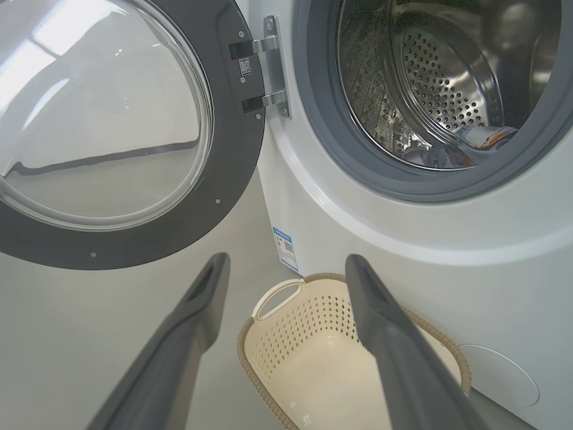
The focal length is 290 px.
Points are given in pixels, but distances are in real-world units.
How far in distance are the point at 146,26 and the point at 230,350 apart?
20.91 inches

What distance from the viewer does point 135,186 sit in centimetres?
40.9

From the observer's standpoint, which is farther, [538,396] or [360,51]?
[360,51]

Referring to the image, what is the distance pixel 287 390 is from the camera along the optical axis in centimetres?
48.0

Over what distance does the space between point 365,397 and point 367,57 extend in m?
0.60

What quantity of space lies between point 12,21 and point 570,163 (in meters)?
0.55

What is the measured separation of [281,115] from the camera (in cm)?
48.1

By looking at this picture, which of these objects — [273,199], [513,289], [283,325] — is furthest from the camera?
[273,199]

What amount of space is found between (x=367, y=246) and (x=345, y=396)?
240 millimetres

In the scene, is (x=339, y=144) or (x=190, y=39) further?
(x=339, y=144)

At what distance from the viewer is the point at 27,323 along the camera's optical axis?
0.66m

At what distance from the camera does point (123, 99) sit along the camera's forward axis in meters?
0.36

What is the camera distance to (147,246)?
455 millimetres

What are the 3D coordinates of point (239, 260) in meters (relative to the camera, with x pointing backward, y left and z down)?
(-0.770, 0.130, 0.120)

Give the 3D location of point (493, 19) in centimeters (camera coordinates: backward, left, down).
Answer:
(-47.0, -33.9, -32.0)

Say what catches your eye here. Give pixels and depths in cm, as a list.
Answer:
- drum (434, 77): 56.6 cm

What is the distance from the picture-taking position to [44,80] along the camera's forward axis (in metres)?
0.31

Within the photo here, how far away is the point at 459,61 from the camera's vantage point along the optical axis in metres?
0.53
